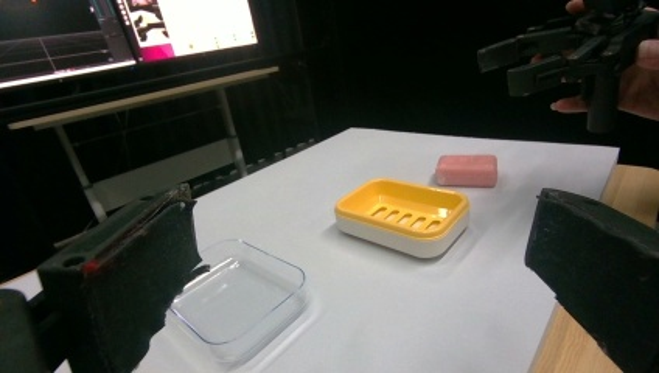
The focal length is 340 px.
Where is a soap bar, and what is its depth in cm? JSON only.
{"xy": [468, 170], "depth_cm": 43.9}
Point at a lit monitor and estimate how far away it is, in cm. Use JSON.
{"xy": [187, 25], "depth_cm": 165.2}
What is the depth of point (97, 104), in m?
1.109
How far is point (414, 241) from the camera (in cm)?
31.8
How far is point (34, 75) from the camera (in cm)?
142.6
